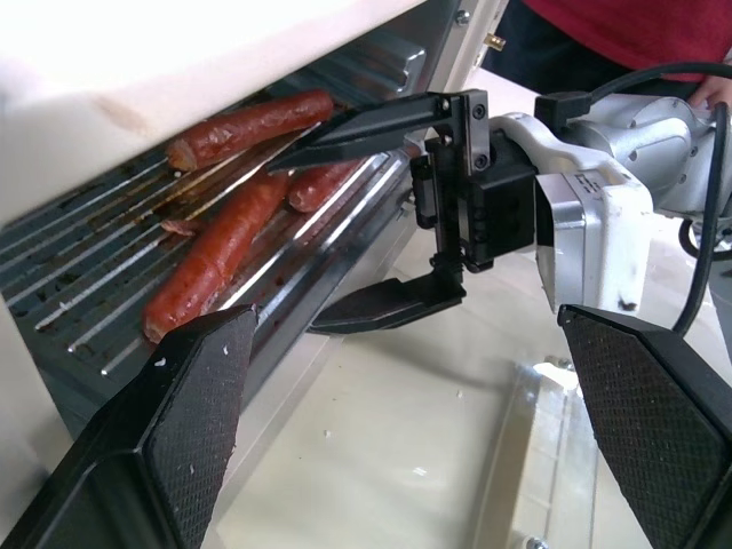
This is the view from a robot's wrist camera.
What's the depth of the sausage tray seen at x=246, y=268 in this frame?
Measured from the camera, the sausage tray seen at x=246, y=268 is 20.1 centimetres away.
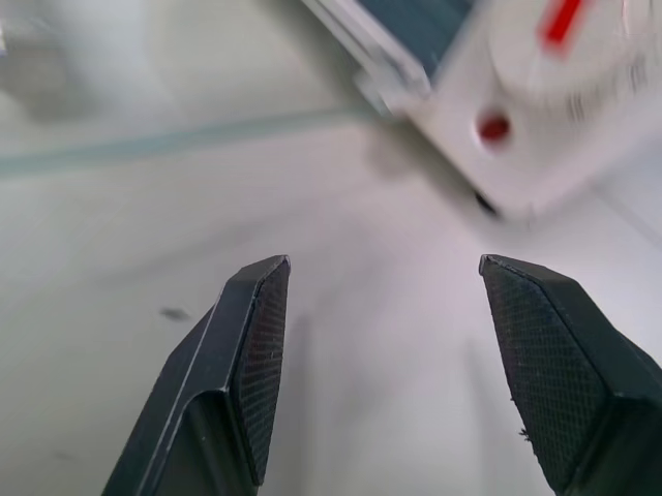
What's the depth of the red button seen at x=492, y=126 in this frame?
Measured from the camera, the red button seen at x=492, y=126 is 14.1 centimetres away.
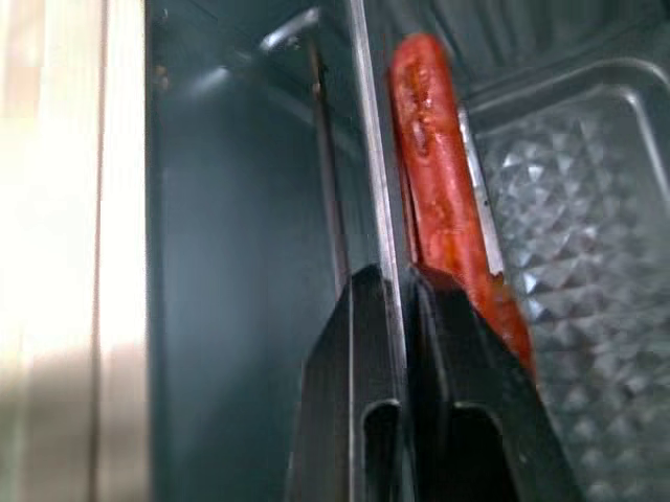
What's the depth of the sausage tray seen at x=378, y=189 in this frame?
Measured from the camera, the sausage tray seen at x=378, y=189 is 9.5 centimetres away.
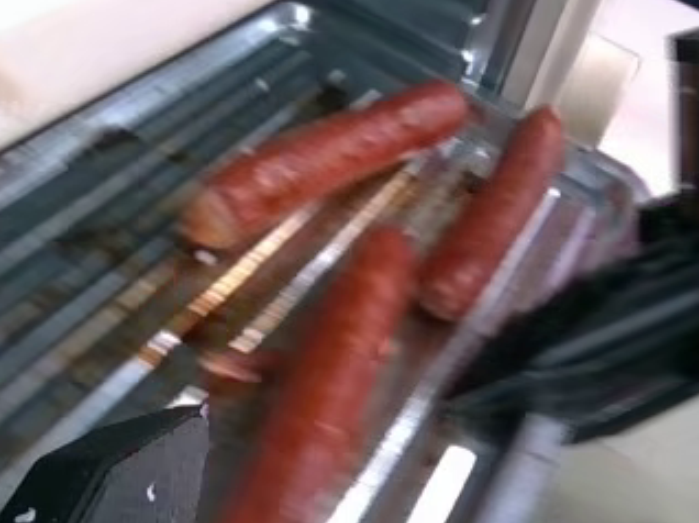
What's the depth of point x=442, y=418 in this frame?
Measured from the camera, point x=442, y=418 is 18.0 centimetres away.
